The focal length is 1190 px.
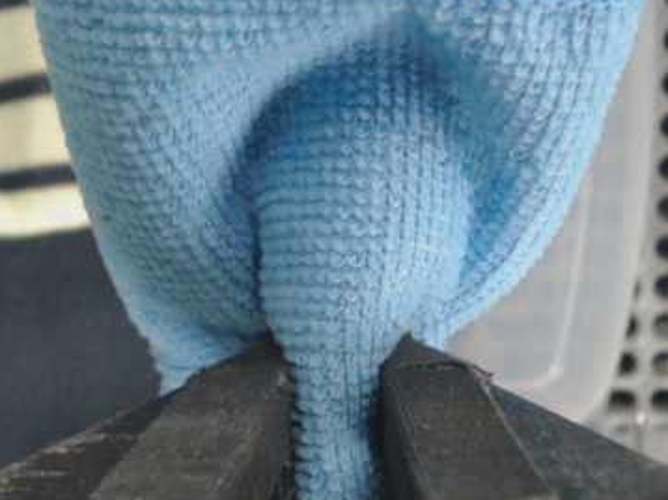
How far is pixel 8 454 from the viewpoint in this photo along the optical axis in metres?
0.338

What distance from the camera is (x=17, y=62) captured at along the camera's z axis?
0.284m

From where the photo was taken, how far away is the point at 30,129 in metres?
0.286

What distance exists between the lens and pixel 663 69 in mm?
396

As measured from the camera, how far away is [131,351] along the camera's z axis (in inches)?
13.10

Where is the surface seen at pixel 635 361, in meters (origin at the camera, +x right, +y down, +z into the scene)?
(0.114, 0.042, 0.443)

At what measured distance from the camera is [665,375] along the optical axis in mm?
443

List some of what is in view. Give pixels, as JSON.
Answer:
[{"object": "clear plastic box", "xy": [573, 312]}, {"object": "blue cloth", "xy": [347, 144]}]

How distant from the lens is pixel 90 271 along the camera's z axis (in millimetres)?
332

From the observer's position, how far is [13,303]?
33.2 centimetres
